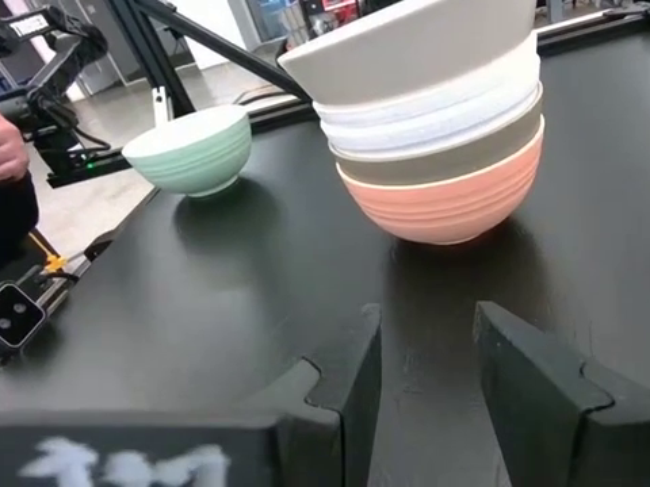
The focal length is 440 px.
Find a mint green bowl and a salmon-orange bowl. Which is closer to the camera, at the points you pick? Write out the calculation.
Mint green bowl: at (188, 156), depth ≈ 46.9 cm
Salmon-orange bowl: at (442, 211), depth ≈ 27.2 cm
Depths: 27.2 < 46.9
Closer to the camera: salmon-orange bowl
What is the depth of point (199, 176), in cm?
49.2
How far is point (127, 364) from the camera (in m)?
0.32
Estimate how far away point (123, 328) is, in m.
0.36
